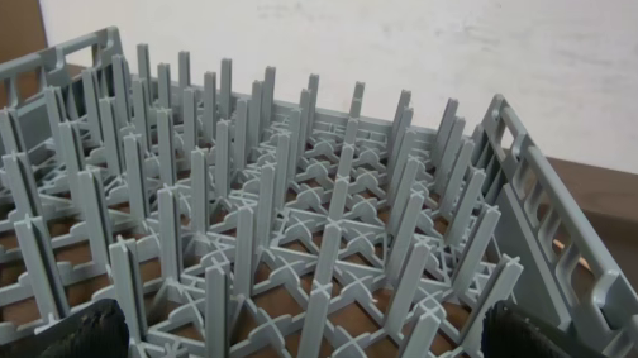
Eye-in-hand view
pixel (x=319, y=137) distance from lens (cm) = 51.0
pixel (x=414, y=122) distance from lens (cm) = 60.2
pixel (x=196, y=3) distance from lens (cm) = 56.8
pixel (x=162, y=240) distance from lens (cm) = 26.6
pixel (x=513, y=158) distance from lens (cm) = 38.8
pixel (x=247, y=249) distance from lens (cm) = 25.7
